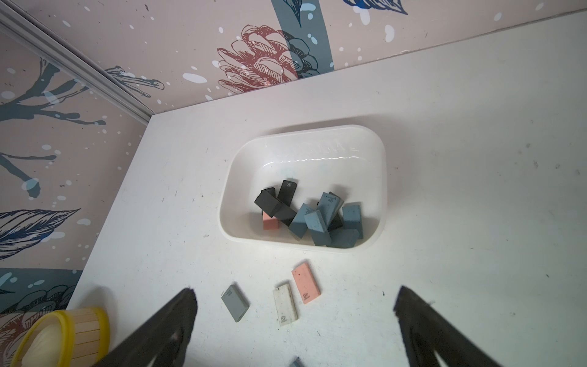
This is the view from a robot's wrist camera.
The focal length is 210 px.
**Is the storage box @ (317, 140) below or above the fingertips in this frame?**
In the frame, the storage box @ (317, 140) is above the fingertips.

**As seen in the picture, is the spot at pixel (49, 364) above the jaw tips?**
No.

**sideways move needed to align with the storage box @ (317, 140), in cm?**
3 cm to the right, roughly.

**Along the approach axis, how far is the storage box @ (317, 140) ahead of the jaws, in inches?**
About 10 in along the axis.

